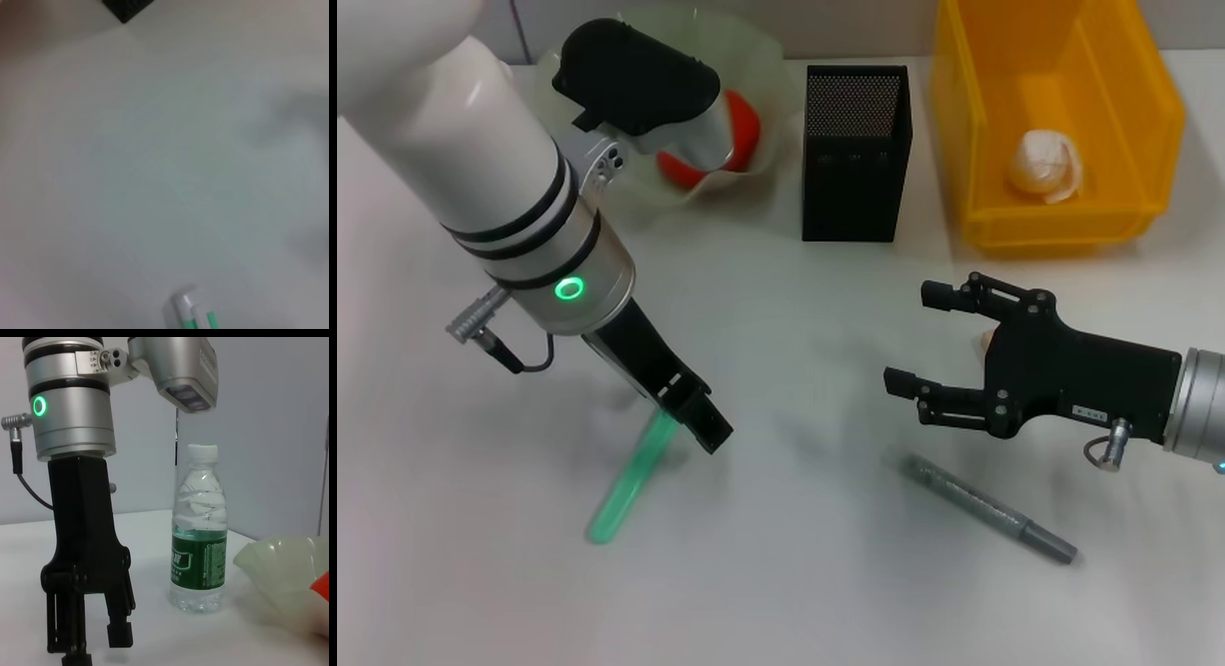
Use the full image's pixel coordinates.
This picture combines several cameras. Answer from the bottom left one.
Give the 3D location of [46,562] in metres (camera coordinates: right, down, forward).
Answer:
(-0.168, 0.087, 0.587)

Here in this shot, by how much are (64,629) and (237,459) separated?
53.2 cm

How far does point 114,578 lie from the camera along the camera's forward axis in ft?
0.975

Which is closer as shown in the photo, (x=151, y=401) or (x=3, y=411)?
(x=3, y=411)

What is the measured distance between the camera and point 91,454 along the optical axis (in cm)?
29.1

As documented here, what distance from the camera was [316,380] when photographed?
0.583 m

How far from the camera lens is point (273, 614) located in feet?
1.482

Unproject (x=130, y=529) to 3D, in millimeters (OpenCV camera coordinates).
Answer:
(-64, 52, 778)

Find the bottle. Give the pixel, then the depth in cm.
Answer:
(200,543), 42.2 cm

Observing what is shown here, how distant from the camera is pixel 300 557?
522 mm

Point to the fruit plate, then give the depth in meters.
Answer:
(276, 564), 0.510 meters

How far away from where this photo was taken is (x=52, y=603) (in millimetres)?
283

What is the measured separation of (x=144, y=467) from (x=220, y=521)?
49.9 centimetres

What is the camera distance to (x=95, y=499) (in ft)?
0.951

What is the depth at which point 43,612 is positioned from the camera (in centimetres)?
44.2

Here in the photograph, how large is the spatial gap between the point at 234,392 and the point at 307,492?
23.4 cm

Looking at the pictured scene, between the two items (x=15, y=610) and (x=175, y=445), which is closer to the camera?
(x=15, y=610)

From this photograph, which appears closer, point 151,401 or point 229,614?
point 229,614

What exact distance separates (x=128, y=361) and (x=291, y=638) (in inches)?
11.54
